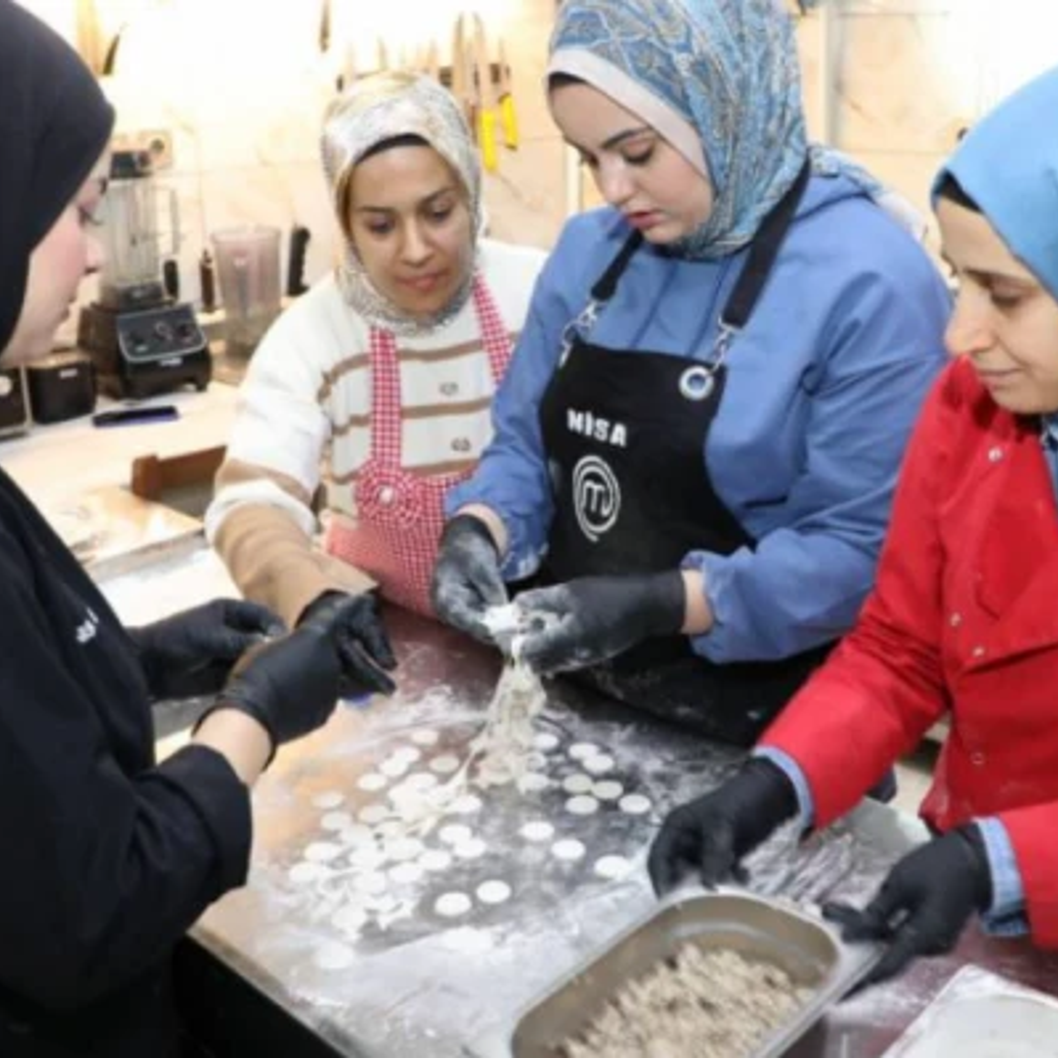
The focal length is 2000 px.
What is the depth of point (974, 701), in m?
1.614
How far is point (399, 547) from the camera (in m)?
2.183
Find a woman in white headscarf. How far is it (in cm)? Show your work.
Pixel: (372, 372)
Endpoints: (298, 621), (441, 91)
Size in pixels = √((441 - 298)² + (621 - 91)²) = 549 px
Physical size ≈ 59.8 cm
Depth = focal length × physical size / size in pixels = 2000 × 59.8 / 549 = 217.9 cm
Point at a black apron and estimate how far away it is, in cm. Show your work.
Pixel: (658, 497)
Endpoints: (632, 237), (685, 725)
Size in pixels = √((685 - 632)² + (725 - 237)²) = 491 px
Physical size ≈ 46.5 cm
Depth = focal length × physical size / size in pixels = 2000 × 46.5 / 491 = 189.4 cm
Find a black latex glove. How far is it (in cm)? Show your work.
Pixel: (597, 619)
Endpoints: (521, 640), (682, 595)
Size in pixels = √((682 - 521)² + (640 - 595)²) = 167 px
Physical size ≈ 15.1 cm
Depth = focal length × physical size / size in pixels = 2000 × 15.1 / 167 = 180.8 cm
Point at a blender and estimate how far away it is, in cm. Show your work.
Pixel: (139, 293)
Endpoints: (128, 152), (149, 396)
Size in pixels = √((149 - 128)² + (396 - 152)²) = 245 px
Physical size ≈ 38.1 cm
Depth = focal length × physical size / size in pixels = 2000 × 38.1 / 245 = 311.0 cm
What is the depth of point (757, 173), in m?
1.834
